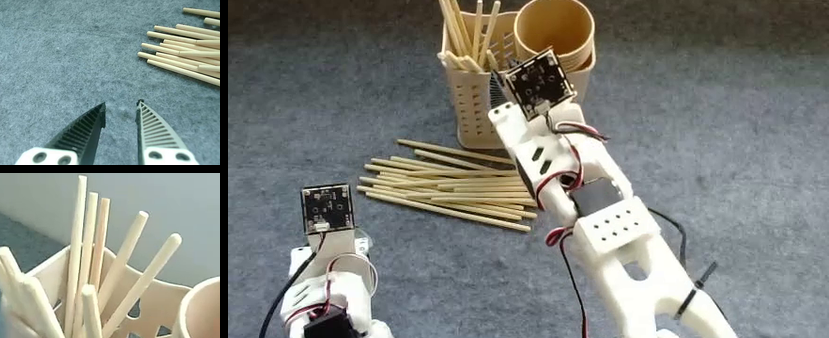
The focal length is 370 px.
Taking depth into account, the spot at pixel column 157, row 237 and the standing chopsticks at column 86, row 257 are 0.24 m apart.
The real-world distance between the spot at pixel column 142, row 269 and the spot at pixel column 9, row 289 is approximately 0.32 m.
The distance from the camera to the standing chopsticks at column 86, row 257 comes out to 0.19 m.
